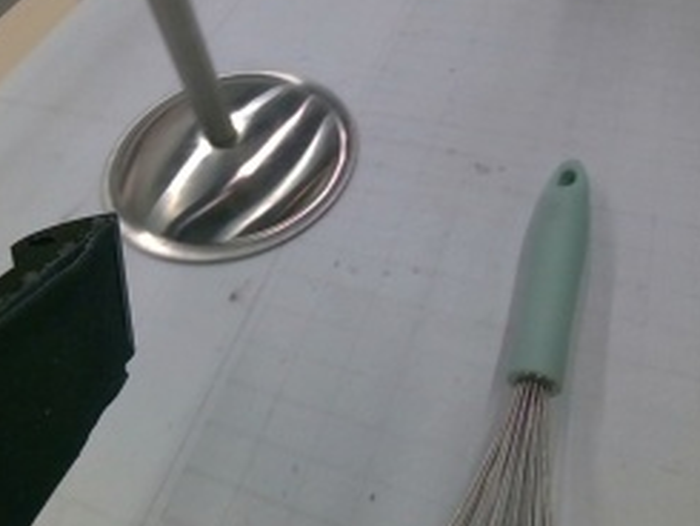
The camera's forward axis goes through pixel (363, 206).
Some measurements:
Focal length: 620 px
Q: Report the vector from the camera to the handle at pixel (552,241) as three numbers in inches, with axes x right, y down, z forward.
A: [3.3, 0.6, 10.9]
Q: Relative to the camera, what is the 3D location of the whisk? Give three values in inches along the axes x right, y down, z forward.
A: [2.1, 4.5, 9.0]
